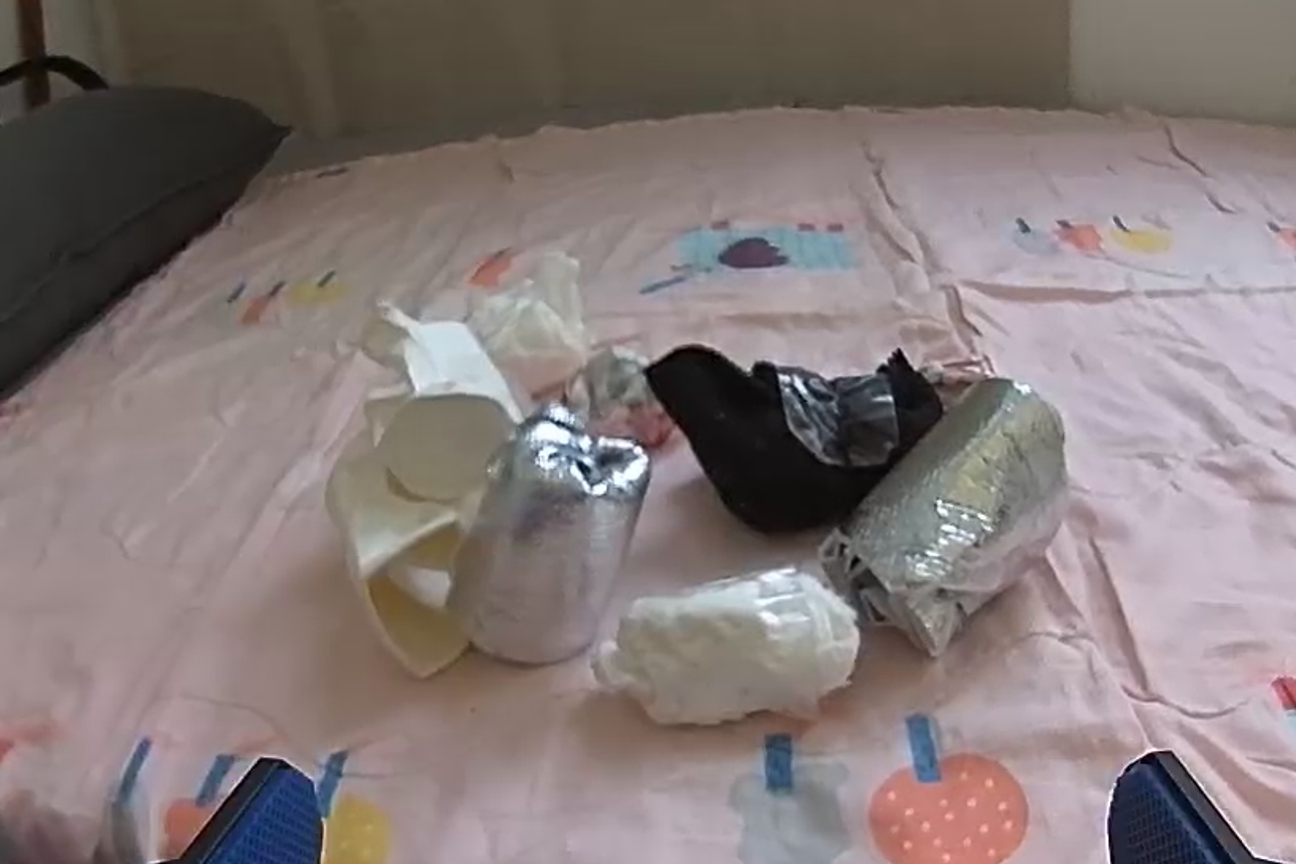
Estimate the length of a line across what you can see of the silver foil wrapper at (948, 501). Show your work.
Real size ≈ 5.6 cm
Opposite edges: (904, 459), (1022, 572)
Size in pixels = √((1022 − 904)² + (572 − 459)²) = 163 px
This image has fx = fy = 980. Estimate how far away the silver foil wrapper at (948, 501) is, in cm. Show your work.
Distance = focal length × real size / size in pixels = 980 × 5.6 / 163 = 33.7 cm
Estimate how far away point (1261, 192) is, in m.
0.72
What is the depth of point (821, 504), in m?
0.37
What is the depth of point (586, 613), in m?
0.33
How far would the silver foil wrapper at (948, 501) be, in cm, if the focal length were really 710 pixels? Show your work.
Distance = focal length × real size / size in pixels = 710 × 5.6 / 163 = 24.4 cm
